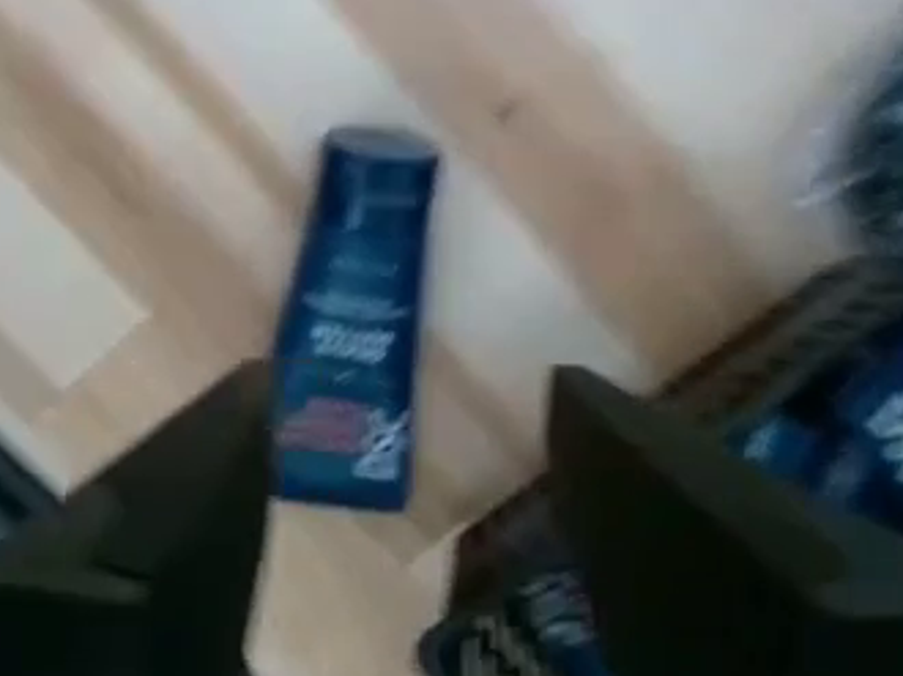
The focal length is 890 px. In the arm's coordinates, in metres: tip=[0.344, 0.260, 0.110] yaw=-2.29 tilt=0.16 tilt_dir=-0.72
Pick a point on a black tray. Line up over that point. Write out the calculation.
Black tray: pixel (901, 433)
Going straight down, the gripper lands at: (375, 238)
Error right in the picture ≈ 0.110 m
Error up in the picture ≈ -0.035 m
Picture right, in the arm's axes = (cos(yaw), sin(yaw)) = (cos(-2.29), sin(-2.29)) = (-0.659, -0.752)
Picture up, in the arm's axes = (-sin(yaw), cos(yaw)) = (0.752, -0.659)
Move = error right × picture right + error up × picture up = 0.110 × (-0.659, -0.752) + (-0.035) × (0.752, -0.659) = (-0.099, -0.060) m
Target = tip + move = (0.344, 0.260) + (-0.099, -0.060) = (0.245, 0.200) m
Length of the move = √((-0.099)² + (-0.060)²) = 0.116 m
Already lined up (within 0.02 m)? 0.116 ≥ 0.02, so no
